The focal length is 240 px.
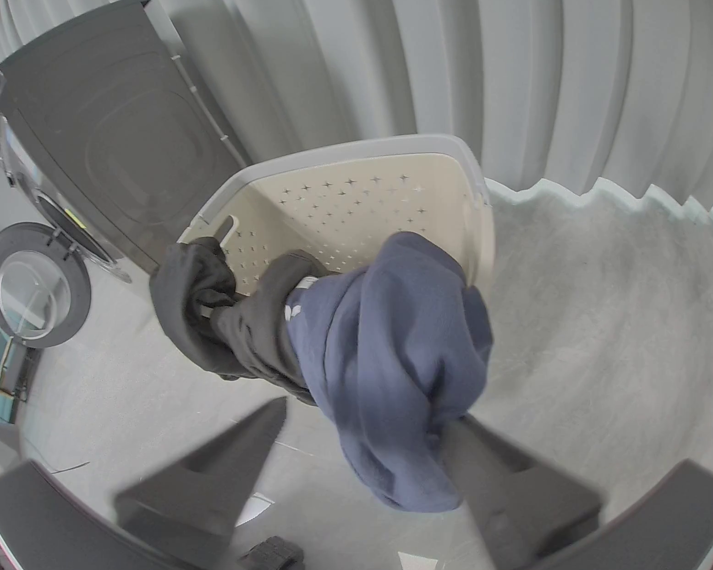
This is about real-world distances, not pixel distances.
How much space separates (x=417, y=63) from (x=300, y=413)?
84.1 centimetres

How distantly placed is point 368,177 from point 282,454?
546mm

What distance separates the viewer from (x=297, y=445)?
0.426 m

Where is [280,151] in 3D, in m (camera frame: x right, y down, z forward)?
(-0.250, -0.437, 0.693)

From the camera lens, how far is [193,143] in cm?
44.2

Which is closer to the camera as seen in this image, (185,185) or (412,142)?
(412,142)

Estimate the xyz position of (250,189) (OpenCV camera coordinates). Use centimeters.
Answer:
(-18.7, -16.8, 38.1)

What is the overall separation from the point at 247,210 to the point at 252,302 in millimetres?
270

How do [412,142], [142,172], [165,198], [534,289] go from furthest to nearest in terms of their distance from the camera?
[534,289] > [165,198] > [142,172] > [412,142]

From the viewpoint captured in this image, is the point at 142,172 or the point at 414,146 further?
the point at 142,172

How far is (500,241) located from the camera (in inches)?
21.90

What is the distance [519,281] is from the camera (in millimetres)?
483

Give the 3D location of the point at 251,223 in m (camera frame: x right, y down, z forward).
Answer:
(-0.191, -0.112, 0.402)

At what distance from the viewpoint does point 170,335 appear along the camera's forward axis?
21.4cm

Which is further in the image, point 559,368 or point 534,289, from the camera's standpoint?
point 534,289

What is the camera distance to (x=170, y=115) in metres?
0.369

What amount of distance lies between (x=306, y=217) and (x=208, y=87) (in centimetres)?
53.3

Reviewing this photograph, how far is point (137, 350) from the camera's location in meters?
0.733

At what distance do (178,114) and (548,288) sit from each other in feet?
3.078

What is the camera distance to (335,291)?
15.4cm

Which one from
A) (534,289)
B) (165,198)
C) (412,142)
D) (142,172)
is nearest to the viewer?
(412,142)

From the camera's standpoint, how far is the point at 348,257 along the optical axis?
1.663 feet

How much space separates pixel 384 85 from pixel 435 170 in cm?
38.0
